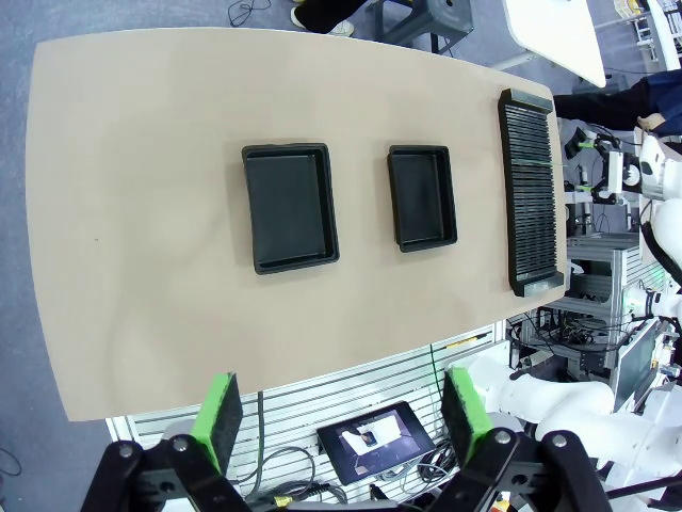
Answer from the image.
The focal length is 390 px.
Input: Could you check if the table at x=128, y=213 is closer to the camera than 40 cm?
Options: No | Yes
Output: No
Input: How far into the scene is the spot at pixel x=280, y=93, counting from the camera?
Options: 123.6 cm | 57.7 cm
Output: 57.7 cm
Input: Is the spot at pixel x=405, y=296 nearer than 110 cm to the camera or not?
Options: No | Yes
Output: Yes
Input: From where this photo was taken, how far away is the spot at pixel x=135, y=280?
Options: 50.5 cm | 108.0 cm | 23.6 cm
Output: 50.5 cm
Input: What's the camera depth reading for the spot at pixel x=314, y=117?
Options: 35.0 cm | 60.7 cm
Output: 60.7 cm
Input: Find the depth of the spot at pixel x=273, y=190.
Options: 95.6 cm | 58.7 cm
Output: 58.7 cm
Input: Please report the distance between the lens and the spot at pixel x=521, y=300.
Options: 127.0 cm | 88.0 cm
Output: 88.0 cm
